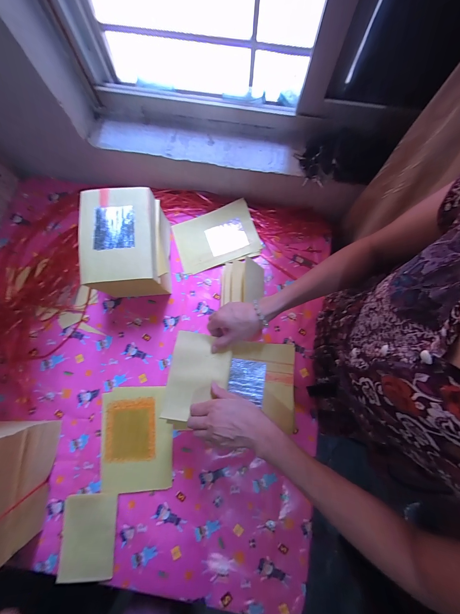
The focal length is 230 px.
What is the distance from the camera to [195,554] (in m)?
0.51

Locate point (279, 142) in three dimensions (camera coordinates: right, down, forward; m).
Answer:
(0.129, -0.427, 0.595)

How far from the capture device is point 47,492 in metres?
0.53

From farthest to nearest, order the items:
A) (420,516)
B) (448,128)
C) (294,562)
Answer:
1. (420,516)
2. (294,562)
3. (448,128)

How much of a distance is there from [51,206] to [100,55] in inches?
16.61

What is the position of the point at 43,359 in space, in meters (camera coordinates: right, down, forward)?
(-0.503, 0.141, 0.618)

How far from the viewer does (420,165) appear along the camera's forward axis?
414 mm

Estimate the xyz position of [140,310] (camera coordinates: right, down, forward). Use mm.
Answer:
(-254, 9, 650)

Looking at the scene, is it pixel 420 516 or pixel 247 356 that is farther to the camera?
pixel 420 516

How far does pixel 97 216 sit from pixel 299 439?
28.02 inches

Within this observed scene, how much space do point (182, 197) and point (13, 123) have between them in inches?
17.67

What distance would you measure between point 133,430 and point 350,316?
0.56m

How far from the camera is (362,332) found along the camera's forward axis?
32.0 centimetres

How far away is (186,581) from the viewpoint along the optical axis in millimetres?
499

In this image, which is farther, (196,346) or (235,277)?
(235,277)

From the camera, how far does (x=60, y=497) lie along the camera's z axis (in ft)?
1.78

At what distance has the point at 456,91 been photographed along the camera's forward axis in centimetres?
33.1

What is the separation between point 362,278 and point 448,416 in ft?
0.79

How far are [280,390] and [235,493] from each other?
31.7 centimetres

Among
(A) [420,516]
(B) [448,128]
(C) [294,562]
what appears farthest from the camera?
(A) [420,516]

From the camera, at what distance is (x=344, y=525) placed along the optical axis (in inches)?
11.27

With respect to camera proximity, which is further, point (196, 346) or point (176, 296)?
point (176, 296)

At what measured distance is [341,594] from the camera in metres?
1.17
